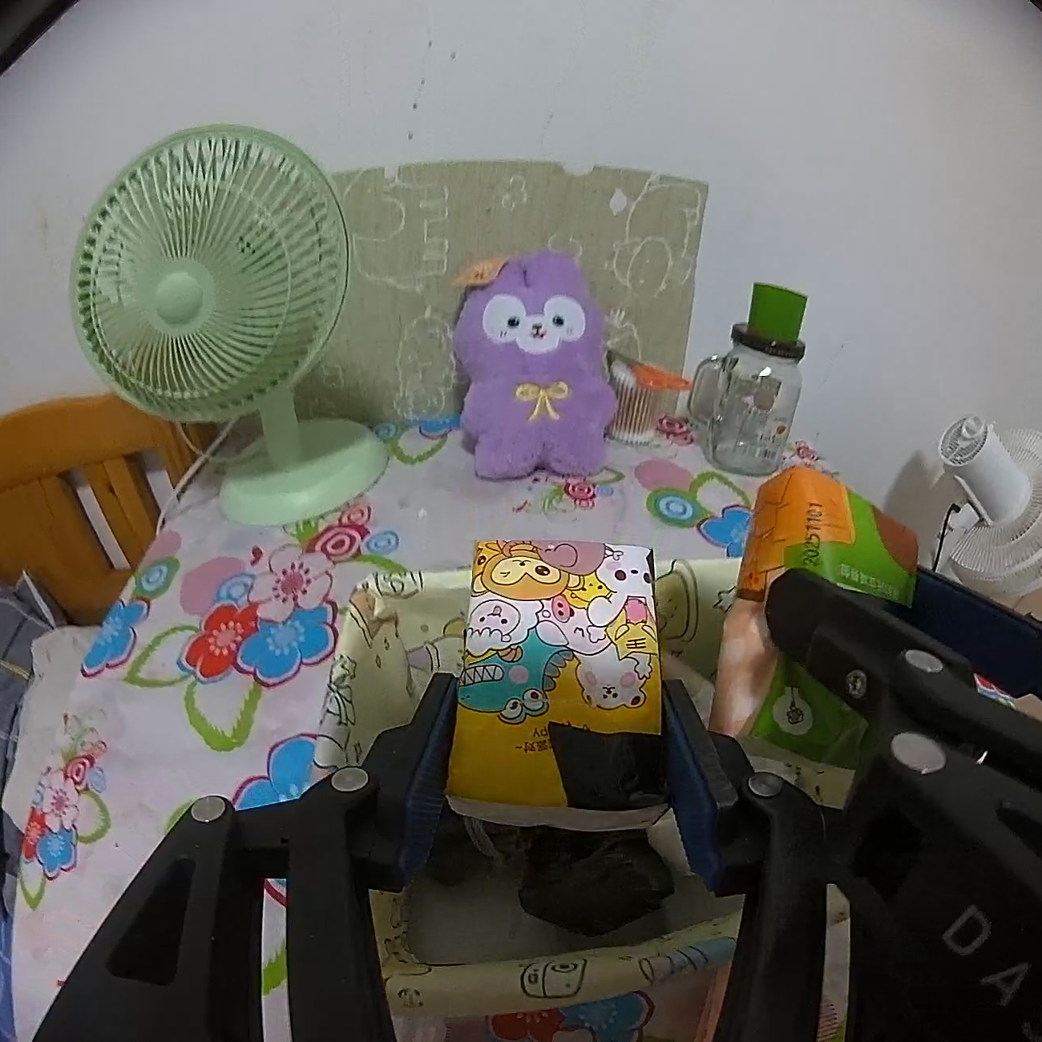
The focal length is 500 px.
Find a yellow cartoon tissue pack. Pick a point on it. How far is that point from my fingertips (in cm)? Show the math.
Where the fingertips would meet: at (552, 688), depth ≈ 13.1 cm
Yellow cartoon tissue pack: at (559, 681), depth ≈ 10.5 cm
Ahead = object depth - fingertip depth = 10.5 - 13.1 = -2.6 cm
Right of the fingertips ≈ 0.2 cm
Down from the fingertips ≈ -0.8 cm
Straight-line distance = √(ahead² + right² + down²) = √((-2.6)² + 0.2² + (-0.8)²) = 2.7 cm
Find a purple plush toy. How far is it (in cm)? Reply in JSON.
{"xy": [528, 334], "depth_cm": 39.0}
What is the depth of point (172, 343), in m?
0.218
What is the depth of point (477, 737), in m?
0.096
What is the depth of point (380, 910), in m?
0.124
